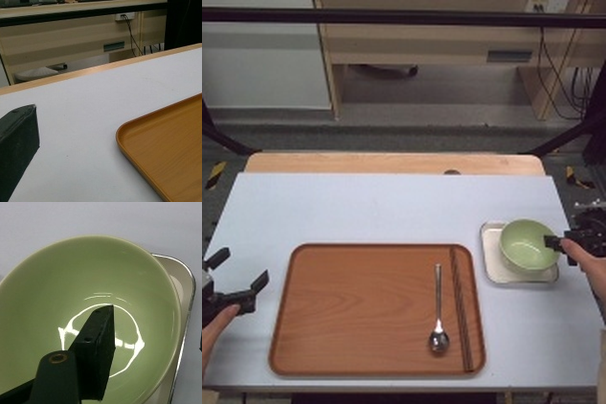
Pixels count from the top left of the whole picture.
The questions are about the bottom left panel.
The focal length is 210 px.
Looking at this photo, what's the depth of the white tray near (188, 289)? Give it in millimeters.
170mm from the camera.

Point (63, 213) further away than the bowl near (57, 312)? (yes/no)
Yes.

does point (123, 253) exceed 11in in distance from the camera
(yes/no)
No.

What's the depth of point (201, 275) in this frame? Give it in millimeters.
184mm, roughly.

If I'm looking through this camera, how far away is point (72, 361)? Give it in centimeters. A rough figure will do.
That's 7cm.

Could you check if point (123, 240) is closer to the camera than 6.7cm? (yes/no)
No.

